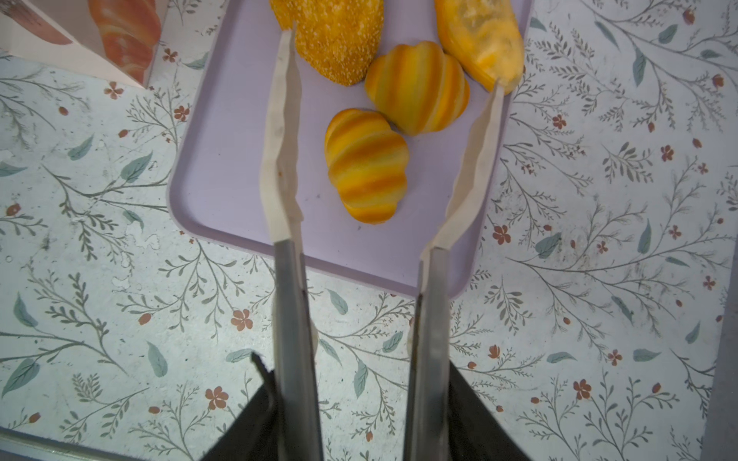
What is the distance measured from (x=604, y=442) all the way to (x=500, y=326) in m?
0.151

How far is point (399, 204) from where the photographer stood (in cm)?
24.0

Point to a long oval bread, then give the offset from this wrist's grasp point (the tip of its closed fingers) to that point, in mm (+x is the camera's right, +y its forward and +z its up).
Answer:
(483, 39), offset (101, 127, 199)

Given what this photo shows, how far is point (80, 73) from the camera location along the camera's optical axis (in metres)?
0.218

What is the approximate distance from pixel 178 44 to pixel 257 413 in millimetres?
291

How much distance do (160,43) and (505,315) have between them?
393mm

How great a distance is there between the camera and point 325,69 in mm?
221

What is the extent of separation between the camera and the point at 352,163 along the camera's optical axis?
193mm

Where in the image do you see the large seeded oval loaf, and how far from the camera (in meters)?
[335,35], 0.206 meters

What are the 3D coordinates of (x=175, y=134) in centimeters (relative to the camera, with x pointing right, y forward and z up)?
(-16.8, 22.5, 7.4)

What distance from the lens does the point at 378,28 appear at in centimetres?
21.8

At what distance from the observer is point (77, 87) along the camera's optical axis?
219 mm

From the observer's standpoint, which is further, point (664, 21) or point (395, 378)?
point (664, 21)

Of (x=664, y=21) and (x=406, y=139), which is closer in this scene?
(x=406, y=139)

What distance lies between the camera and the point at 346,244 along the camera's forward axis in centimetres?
23.3

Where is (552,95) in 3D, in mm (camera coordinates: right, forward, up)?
(192, 266, 125)

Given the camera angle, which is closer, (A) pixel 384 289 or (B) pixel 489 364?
(A) pixel 384 289

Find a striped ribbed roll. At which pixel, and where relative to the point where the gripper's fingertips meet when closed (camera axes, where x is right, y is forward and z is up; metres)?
[365, 163], offset (0.000, 0.098, 0.093)

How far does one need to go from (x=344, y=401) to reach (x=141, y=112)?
0.973 ft

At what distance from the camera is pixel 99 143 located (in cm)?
21.9
